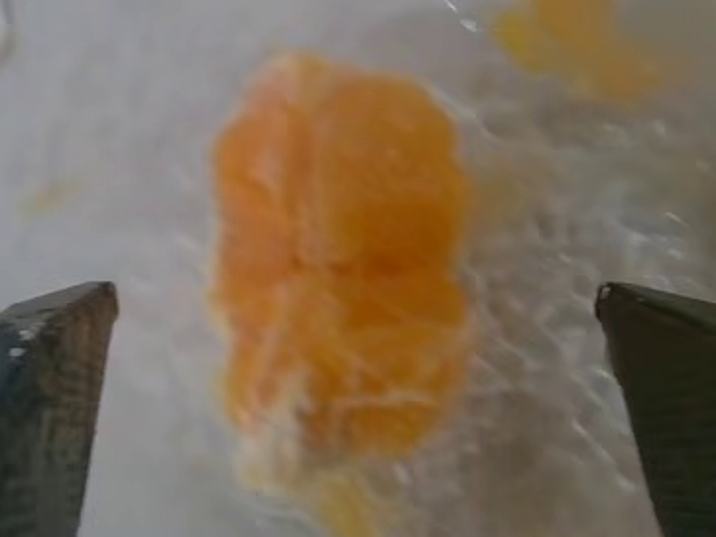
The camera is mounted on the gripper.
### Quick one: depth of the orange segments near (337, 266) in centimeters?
Roughly 11.0 centimeters

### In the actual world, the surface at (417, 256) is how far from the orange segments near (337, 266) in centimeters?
Roughly 1.3 centimeters

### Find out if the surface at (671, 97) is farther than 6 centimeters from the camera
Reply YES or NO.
YES

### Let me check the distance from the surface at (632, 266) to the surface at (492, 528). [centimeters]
Roughly 4.4 centimeters

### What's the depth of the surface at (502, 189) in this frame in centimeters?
Roughly 12.2 centimeters

